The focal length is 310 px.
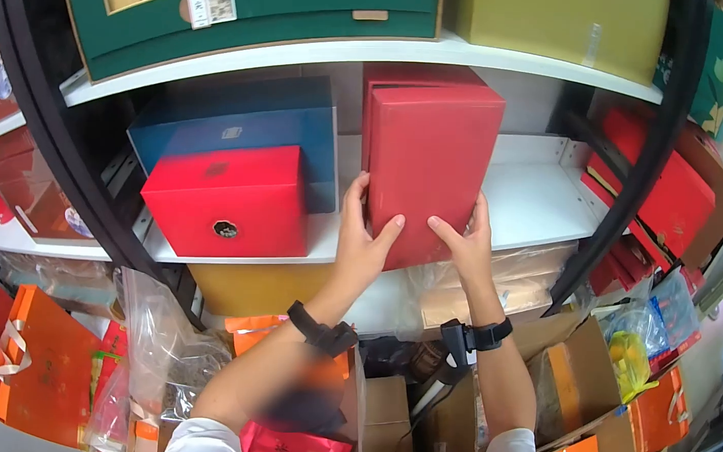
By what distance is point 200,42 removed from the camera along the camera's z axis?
0.839ft

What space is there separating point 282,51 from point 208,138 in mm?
265

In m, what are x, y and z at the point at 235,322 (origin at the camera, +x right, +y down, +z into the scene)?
(-0.190, 0.154, 0.443)

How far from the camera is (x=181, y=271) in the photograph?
0.677m

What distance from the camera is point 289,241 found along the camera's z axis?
47.8cm

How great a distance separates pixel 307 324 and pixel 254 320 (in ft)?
0.484

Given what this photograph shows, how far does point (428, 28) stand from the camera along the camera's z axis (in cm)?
28.5

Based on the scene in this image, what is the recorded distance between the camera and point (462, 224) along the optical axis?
45.0cm

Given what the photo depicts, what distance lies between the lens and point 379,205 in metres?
0.388

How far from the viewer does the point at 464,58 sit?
28.6cm

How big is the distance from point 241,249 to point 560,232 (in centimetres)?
64.0

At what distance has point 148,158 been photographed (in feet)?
1.452

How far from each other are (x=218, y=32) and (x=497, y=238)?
0.611 meters

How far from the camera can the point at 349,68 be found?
0.482 m

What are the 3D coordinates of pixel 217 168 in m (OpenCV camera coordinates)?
(-0.207, -0.082, 0.412)

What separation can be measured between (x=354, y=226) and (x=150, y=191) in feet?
0.990

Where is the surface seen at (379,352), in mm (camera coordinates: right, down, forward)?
(104, 658, 1541)

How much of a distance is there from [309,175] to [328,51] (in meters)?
0.250
